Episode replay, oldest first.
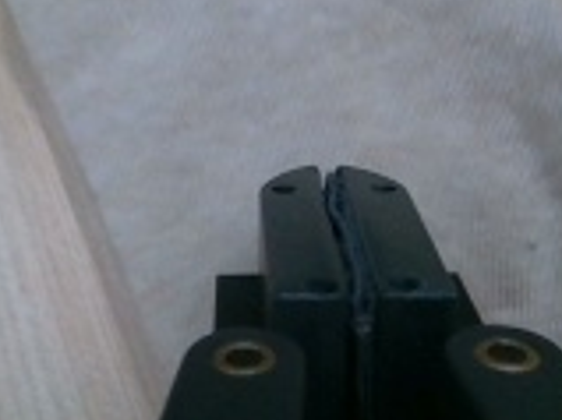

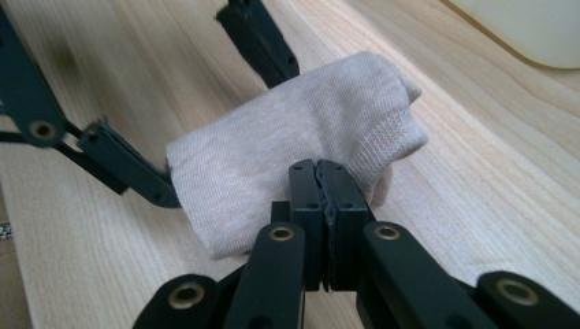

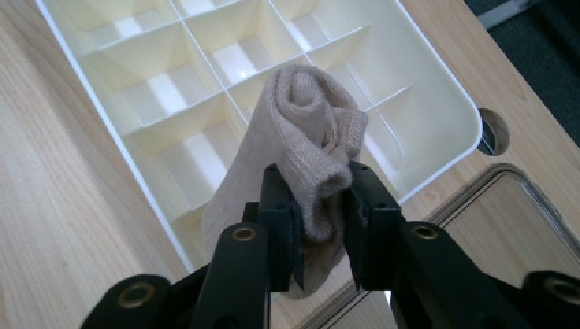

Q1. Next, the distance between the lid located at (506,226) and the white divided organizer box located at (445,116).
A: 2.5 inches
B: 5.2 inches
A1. B

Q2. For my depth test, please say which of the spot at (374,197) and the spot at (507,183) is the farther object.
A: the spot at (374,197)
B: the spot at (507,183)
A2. B

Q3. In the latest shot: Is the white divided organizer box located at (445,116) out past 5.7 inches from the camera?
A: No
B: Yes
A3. B

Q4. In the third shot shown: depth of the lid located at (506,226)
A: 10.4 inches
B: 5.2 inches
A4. A

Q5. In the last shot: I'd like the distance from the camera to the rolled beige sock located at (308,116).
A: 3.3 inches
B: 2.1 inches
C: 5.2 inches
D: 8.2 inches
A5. A

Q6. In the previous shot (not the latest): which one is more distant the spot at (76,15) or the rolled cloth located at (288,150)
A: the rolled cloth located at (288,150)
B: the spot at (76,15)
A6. B

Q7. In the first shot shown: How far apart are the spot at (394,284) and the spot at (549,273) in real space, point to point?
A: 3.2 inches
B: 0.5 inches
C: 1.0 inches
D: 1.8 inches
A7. D

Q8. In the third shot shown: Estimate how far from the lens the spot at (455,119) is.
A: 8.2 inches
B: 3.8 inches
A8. A

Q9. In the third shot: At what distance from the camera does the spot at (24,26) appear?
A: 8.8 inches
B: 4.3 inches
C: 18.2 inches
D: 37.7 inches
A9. A

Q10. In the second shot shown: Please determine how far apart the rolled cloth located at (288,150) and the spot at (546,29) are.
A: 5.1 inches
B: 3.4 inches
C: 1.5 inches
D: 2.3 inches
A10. A

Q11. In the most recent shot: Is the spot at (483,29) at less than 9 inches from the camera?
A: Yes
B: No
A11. B

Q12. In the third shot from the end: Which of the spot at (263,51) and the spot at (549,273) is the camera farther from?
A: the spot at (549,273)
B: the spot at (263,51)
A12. B

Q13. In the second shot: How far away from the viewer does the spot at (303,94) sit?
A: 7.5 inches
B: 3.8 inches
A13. B

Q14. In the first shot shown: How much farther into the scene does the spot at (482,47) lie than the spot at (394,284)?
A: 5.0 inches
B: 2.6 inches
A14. B

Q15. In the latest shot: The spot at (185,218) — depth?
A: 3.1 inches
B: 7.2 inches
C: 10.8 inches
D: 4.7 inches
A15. B

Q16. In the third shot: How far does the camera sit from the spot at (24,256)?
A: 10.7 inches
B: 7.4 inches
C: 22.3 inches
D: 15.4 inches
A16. B

